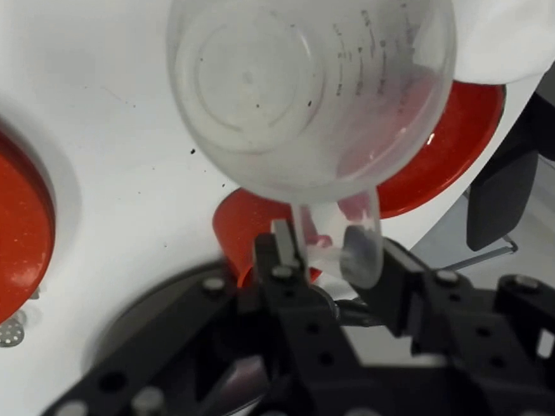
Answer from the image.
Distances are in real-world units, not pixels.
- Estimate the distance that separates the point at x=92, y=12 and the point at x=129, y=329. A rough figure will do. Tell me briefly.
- 319 mm
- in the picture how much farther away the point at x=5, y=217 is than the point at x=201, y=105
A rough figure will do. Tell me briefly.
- by 102 mm
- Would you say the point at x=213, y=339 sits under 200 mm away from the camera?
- yes
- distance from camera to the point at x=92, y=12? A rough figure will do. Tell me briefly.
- Close to 270 mm.
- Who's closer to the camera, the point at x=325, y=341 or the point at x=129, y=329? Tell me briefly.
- Going with the point at x=325, y=341.
